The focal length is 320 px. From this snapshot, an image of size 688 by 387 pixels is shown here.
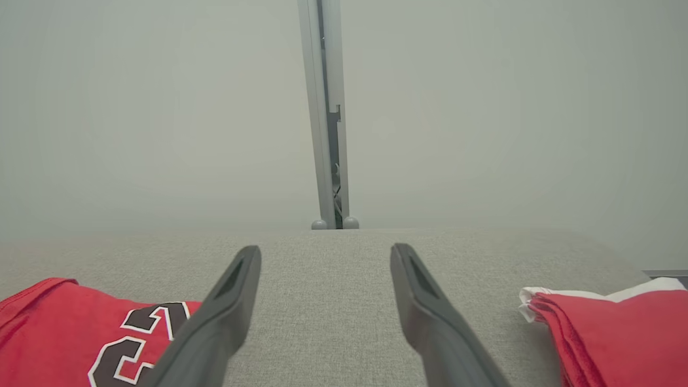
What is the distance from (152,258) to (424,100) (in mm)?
581

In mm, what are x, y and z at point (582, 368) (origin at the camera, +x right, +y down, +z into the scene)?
(151, 111, 202)

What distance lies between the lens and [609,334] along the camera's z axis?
8.43 inches

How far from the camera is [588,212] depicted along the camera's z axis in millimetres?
768

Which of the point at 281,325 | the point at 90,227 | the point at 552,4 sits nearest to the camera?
the point at 281,325

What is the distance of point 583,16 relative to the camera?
0.634 m

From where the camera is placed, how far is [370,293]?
0.331 metres

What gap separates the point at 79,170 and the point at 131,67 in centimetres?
30.6

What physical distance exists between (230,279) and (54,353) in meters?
0.252

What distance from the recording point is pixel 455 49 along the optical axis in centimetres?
66.4

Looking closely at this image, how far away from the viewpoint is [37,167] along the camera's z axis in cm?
76.3

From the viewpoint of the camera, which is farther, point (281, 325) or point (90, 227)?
point (90, 227)

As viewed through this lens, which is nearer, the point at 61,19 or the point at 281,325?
the point at 281,325

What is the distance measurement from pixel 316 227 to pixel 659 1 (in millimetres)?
784

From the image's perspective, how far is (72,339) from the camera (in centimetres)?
23.0

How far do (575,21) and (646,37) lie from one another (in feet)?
0.454

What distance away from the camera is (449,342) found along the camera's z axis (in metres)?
0.072

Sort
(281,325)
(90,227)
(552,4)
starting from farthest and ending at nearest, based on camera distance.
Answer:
(90,227) > (552,4) > (281,325)

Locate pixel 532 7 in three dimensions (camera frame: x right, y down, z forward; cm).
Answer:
(34.0, -33.6, 63.3)

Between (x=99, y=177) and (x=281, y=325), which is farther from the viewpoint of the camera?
(x=99, y=177)

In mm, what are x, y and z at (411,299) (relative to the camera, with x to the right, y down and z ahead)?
(18, 28, 86)

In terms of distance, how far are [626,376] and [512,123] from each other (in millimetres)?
601

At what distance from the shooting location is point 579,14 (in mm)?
632
